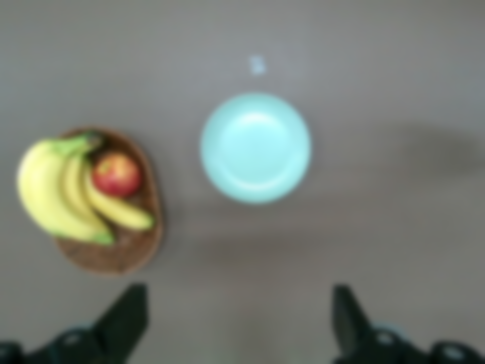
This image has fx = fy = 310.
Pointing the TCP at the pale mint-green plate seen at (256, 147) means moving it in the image up.
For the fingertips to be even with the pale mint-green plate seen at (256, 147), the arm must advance 0.434 m.
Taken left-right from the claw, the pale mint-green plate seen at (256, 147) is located 0.001 m to the right.
